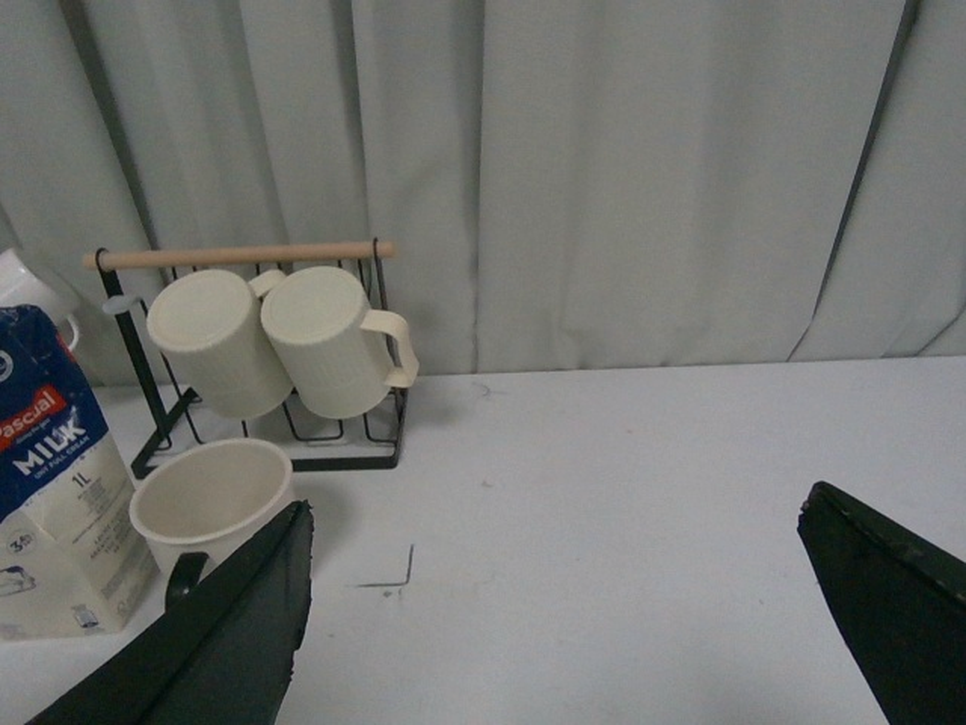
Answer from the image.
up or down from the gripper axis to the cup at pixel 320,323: down
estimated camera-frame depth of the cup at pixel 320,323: 41.2 cm
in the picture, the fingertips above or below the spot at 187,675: above
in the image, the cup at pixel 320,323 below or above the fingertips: above
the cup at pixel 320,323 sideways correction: left by 12.1 cm
